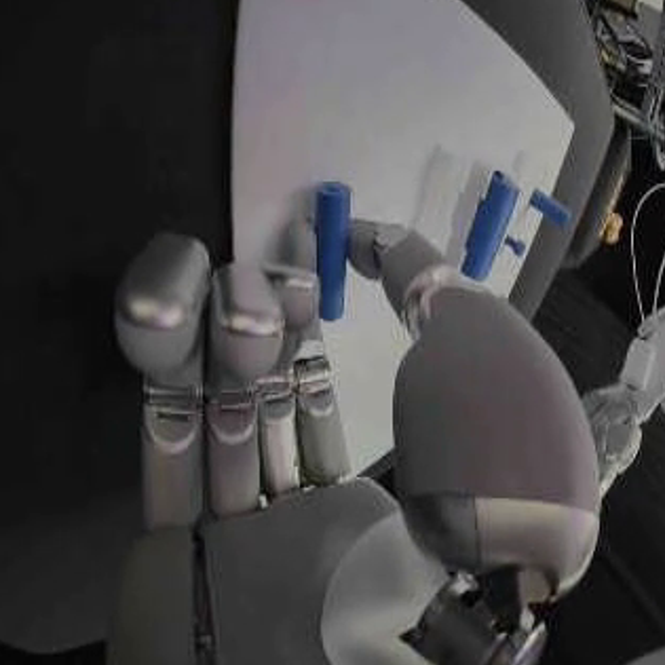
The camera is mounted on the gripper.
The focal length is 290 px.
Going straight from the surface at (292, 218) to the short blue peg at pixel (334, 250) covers 0.9 inches.
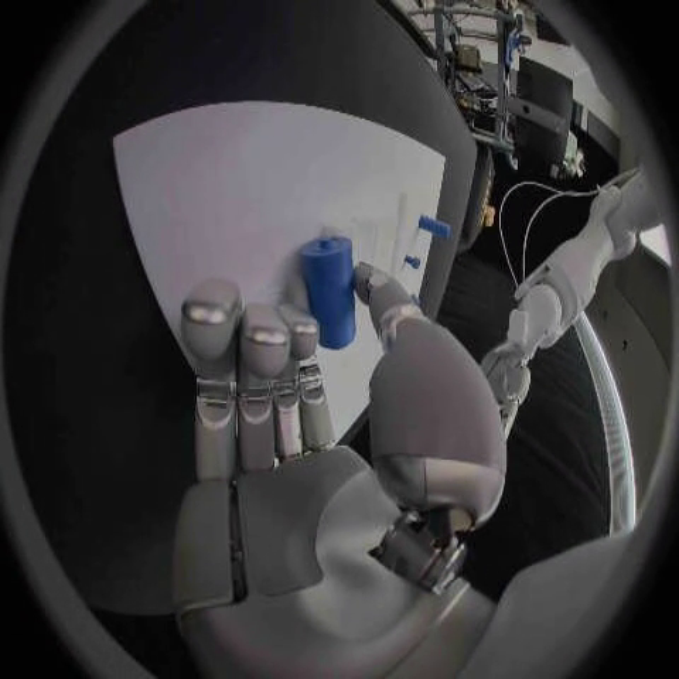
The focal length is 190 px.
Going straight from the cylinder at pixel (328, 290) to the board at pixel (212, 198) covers 3.0 inches.
